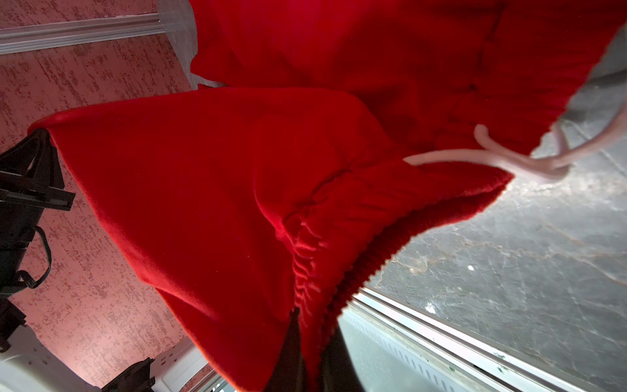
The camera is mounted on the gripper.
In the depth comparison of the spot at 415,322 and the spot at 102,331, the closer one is the spot at 415,322.
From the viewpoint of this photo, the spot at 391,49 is fourteen centimetres away.
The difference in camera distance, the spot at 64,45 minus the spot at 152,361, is seventeen centimetres.
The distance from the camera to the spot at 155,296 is sixty-seven centimetres.
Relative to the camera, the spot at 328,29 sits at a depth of sixteen centimetres.
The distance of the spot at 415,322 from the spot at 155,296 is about seventy-three centimetres.
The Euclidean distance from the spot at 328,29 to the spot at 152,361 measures fifty-eight centimetres.
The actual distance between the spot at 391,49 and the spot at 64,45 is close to eighty-nine centimetres.
